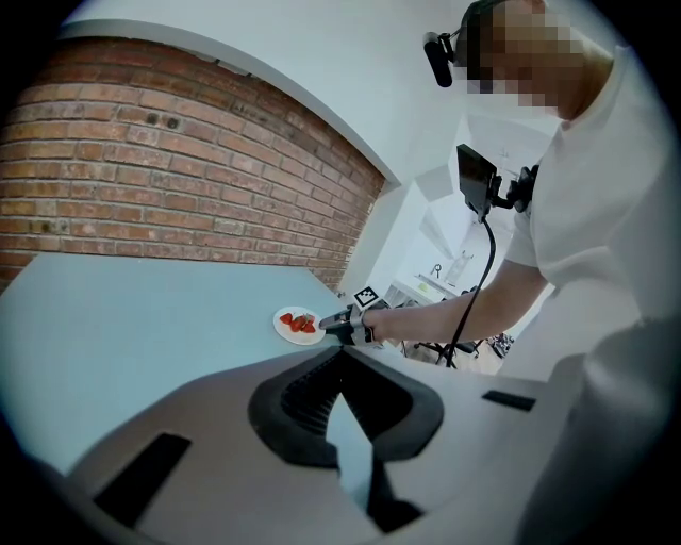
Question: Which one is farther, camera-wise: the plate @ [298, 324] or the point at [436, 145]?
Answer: the point at [436, 145]

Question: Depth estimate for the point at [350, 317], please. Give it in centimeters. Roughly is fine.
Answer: 39 centimeters

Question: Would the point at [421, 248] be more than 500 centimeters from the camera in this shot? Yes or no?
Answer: no

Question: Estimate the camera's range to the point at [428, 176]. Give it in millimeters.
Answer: 813 millimeters

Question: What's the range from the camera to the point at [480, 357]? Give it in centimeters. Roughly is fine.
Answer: 234 centimeters

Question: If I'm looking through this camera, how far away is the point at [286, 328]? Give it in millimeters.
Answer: 408 millimeters

